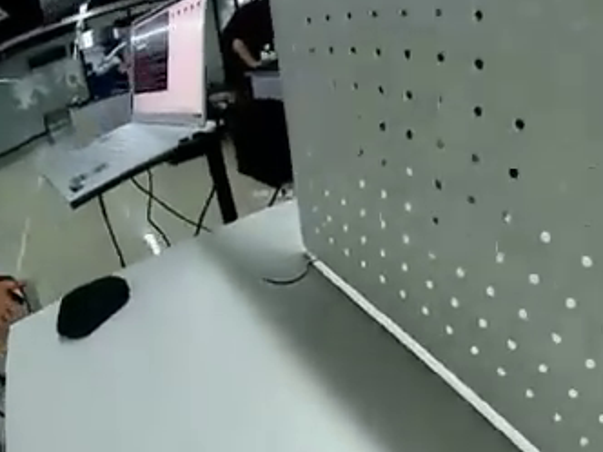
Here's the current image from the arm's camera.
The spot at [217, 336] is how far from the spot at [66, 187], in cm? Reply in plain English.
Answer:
Close to 37.1 centimeters.
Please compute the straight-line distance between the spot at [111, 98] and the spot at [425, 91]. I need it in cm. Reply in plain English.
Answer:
Around 429.6 centimeters, point to point.
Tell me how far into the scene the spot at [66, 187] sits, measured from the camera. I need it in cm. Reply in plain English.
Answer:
I'd say 51.7 centimeters.
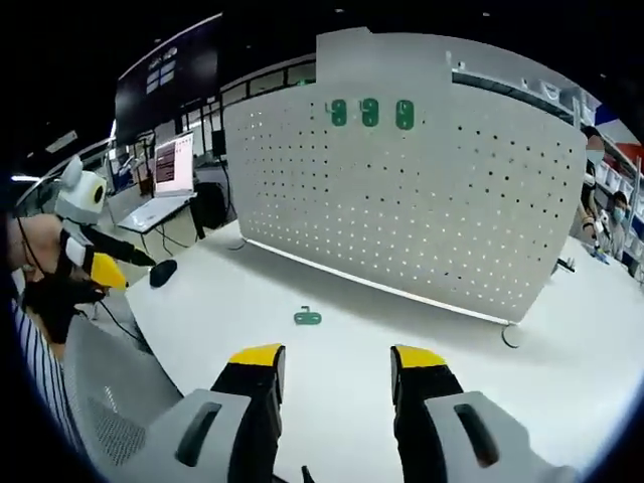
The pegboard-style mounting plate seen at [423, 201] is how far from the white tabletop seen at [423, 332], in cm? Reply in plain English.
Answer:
Close to 21.2 centimeters.
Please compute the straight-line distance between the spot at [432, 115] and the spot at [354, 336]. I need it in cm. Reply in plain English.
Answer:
Around 34.7 centimeters, point to point.
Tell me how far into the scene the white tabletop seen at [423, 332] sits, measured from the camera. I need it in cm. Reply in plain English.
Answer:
I'd say 31.4 centimeters.
